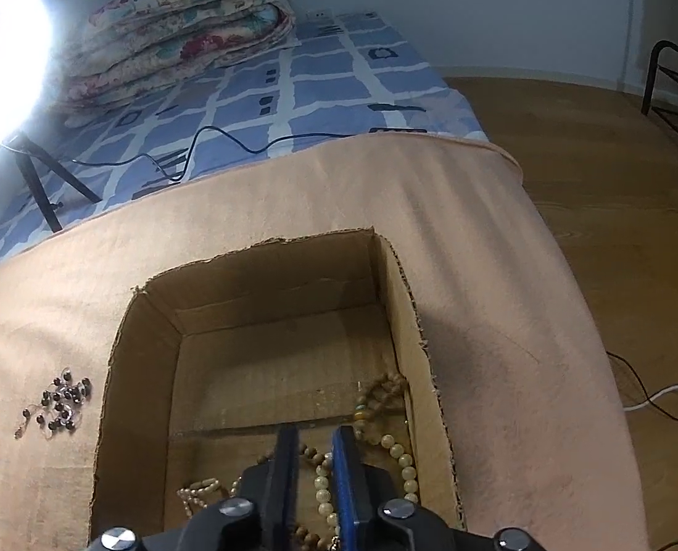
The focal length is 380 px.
How far does point (141, 228) lie from the point of view of this shot?
Answer:
About 0.381 metres.
How far does point (234, 377) lie from the point of view of this shot?
Answer:
About 0.238 metres.
How far does point (64, 523) lie from the point of view of this shot?
Answer:
About 0.180 metres.
